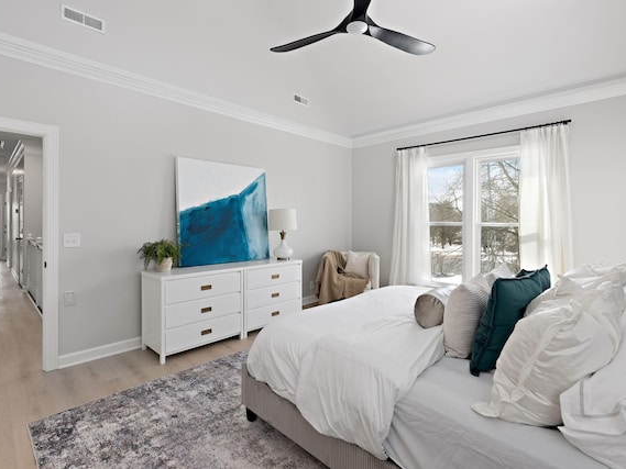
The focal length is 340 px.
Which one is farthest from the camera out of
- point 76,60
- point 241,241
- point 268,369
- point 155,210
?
point 241,241

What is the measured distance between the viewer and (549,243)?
3664mm

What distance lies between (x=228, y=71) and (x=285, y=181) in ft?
5.12

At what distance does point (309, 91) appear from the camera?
4.60 m

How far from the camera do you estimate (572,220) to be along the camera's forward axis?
362 cm

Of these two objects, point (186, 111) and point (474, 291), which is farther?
point (186, 111)

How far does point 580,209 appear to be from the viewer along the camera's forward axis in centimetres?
359

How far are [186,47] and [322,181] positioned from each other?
2.59m

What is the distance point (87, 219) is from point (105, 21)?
5.57 feet

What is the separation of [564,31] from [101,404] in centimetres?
483

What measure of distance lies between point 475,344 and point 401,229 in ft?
11.1

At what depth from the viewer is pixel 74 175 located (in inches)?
113

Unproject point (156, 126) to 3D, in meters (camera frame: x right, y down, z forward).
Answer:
(-1.58, -1.09, 3.38)

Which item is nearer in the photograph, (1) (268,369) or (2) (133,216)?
(1) (268,369)

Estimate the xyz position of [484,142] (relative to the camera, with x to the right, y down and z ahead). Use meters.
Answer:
(2.10, -1.13, 4.23)

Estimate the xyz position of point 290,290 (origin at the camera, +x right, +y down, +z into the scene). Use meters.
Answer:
(-0.27, 0.68, 4.08)

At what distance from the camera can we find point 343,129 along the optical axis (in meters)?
5.32

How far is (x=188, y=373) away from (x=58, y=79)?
2.70 meters

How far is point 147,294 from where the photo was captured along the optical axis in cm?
318

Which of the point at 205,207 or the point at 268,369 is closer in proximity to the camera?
the point at 268,369

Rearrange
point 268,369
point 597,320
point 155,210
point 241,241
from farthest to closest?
1. point 241,241
2. point 155,210
3. point 268,369
4. point 597,320

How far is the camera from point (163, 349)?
2978 mm

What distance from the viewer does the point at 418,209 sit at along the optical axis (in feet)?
15.6
